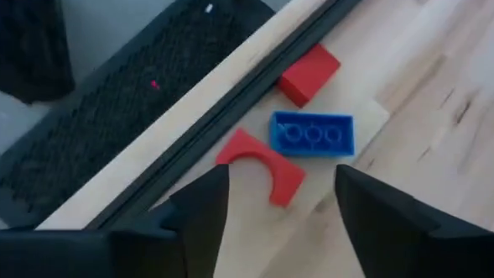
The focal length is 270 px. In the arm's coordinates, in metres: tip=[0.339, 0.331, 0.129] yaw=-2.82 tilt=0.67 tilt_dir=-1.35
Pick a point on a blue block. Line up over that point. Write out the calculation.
Blue block: at (307, 134)
Going straight down, the gripper lands at: (261, 197)
Offset right in the image ≈ 0.035 m
Offset up in the image ≈ 0.046 m
Image right, in the arm's axes = (cos(yaw), sin(yaw)) = (cos(-2.82), sin(-2.82)) = (-0.949, -0.316)
Image up, in the arm's axes = (-sin(yaw), cos(yaw)) = (0.316, -0.949)
Move = offset right · image right + offset up · image up = 0.035 · (-0.949, -0.316) + 0.046 · (0.316, -0.949) = (-0.019, -0.055) m
Target = tip + move = (0.339, 0.331) + (-0.019, -0.055) = (0.320, 0.276) m
Distance to move = √((-0.019)² + (-0.055)²) = 0.058 m
Lined up before moving (within 0.02 m)? 0.058 ≥ 0.02, so no
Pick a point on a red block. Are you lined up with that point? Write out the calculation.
Red block: at (309, 73)
Going straight down, the gripper lands at: (261, 197)
Offset right in the image ≈ 0.038 m
Offset up in the image ≈ 0.097 m
Image right, in the arm's axes = (cos(yaw), sin(yaw)) = (cos(-2.82), sin(-2.82)) = (-0.949, -0.316)
Image up, in the arm's axes = (-sin(yaw), cos(yaw)) = (0.316, -0.949)
Move = offset right · image right + offset up · image up = 0.038 · (-0.949, -0.316) + 0.097 · (0.316, -0.949) = (-0.005, -0.104) m
Target = tip + move = (0.339, 0.331) + (-0.005, -0.104) = (0.334, 0.227) m
Distance to move = √((-0.005)² + (-0.104)²) = 0.104 m
Lined up (within 0.02 m)? 0.104 ≥ 0.02, so no
